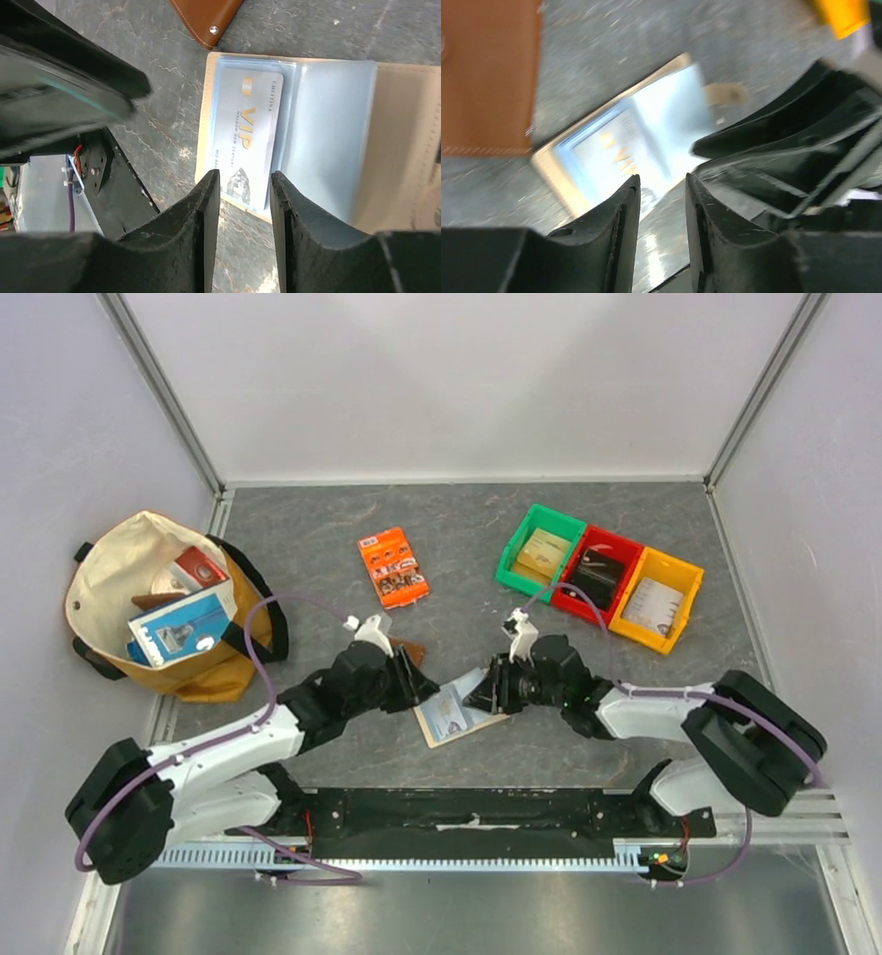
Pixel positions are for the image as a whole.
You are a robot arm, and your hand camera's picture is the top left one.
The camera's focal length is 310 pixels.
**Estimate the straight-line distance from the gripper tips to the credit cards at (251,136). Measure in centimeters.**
5.0 cm.

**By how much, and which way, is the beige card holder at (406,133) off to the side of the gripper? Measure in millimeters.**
73 mm to the right.

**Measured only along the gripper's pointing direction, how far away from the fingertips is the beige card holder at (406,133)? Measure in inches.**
0.3 in.

